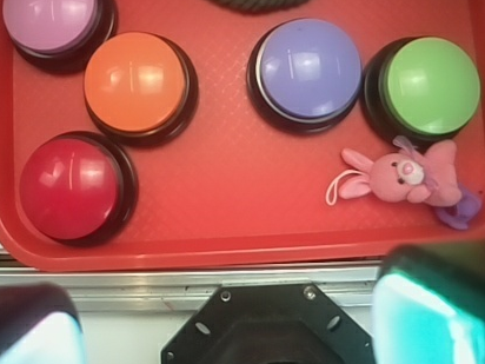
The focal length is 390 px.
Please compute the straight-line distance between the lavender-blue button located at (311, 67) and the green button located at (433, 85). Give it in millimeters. 87 mm or so.
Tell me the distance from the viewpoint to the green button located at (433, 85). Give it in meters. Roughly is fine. Around 0.27 m.
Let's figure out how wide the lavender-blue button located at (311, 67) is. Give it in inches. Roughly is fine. That'd be about 3 in.
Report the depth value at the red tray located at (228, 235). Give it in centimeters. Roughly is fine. Looks like 29 cm.
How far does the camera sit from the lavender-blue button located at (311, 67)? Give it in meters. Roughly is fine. It's 0.27 m away.
